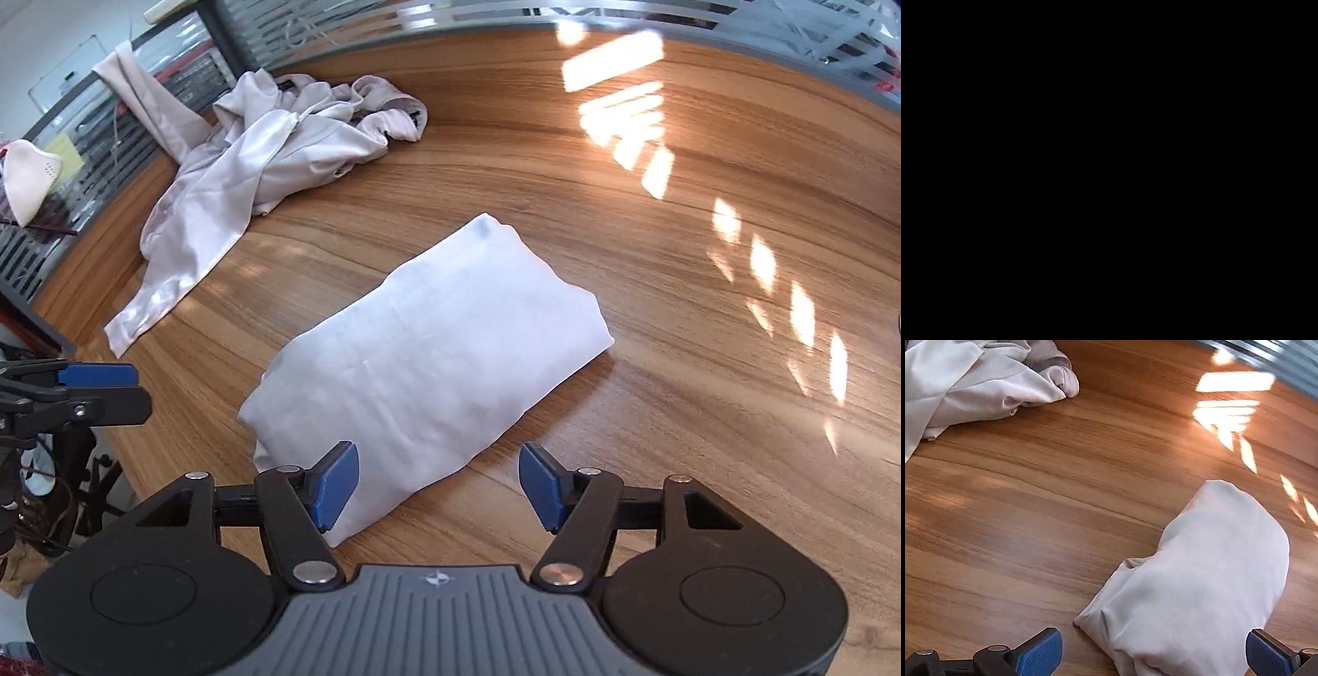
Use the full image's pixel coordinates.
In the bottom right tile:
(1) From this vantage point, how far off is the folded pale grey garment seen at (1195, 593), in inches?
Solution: 9.7 in
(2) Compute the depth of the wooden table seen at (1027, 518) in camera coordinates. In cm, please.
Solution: 33.7 cm
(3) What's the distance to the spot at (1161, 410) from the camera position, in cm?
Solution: 54.8 cm
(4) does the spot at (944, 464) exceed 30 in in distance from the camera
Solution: No
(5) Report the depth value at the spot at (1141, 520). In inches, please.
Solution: 14.6 in
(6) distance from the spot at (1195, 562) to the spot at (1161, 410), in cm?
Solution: 35.1 cm
